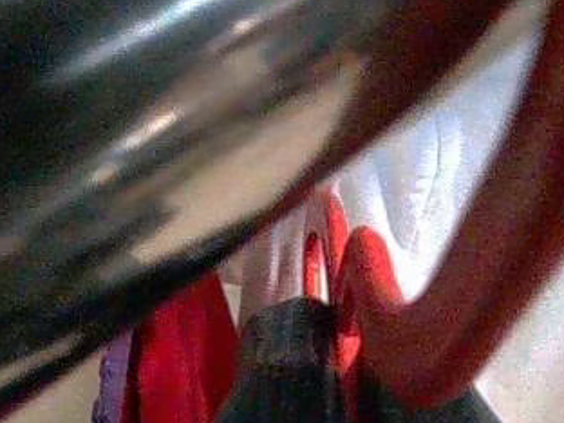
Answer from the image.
Tell me how far into the scene the spot at <498, 286> sits, measured from the camera. (Unit: m) Tell me briefly.
0.076 metres or so.
Estimate the real-world distance between the spot at <60, 239> and the spot at <234, 93>. (Unit: m) Tell me briefly.
0.029 metres or so.
Quick check: how far is the spot at <125, 67> from the spot at <154, 210> (m)? Answer in a sentence.
That's roughly 0.020 metres.
What is the distance between the camera and the spot at <125, 67> (m)? Answer in a sentence.
I'd estimate 0.087 metres.
